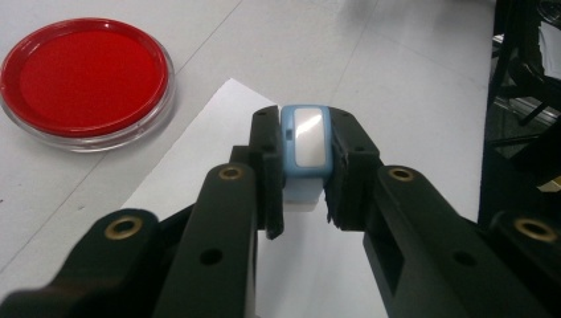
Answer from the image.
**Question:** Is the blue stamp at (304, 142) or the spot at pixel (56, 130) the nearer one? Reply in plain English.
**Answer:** It looks like the blue stamp at (304, 142) is nearer.

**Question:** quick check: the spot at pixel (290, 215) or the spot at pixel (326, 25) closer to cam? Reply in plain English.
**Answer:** The spot at pixel (290, 215), I think.

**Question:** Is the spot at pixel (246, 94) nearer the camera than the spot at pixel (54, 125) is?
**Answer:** No.

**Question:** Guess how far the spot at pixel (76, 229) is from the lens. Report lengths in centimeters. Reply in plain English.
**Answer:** About 12.7 cm from the camera.

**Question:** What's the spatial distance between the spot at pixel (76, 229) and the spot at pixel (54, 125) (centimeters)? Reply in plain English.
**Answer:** Approximately 4.9 cm.

